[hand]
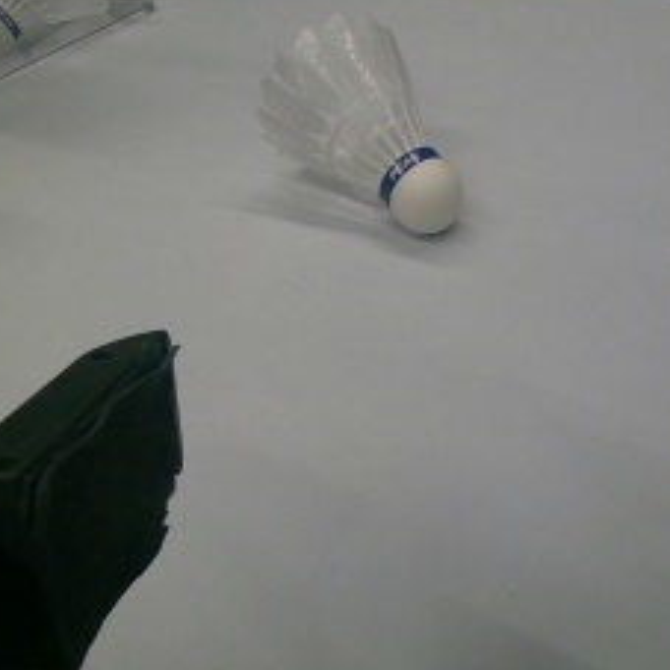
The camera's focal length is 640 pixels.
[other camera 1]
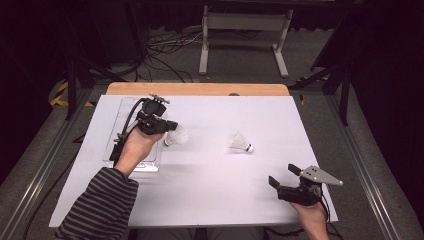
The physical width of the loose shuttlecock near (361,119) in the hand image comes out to 5 cm.
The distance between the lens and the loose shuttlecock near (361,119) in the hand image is 22 cm.
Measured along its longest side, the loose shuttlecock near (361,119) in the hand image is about 7 cm.
